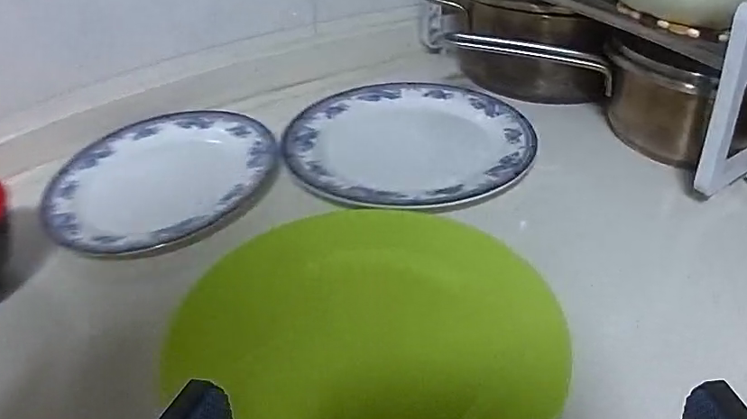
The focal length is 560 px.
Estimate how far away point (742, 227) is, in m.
0.399
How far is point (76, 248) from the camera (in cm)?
34.4
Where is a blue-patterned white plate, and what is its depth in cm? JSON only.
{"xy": [405, 147], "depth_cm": 48.0}
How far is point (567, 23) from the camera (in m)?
0.504
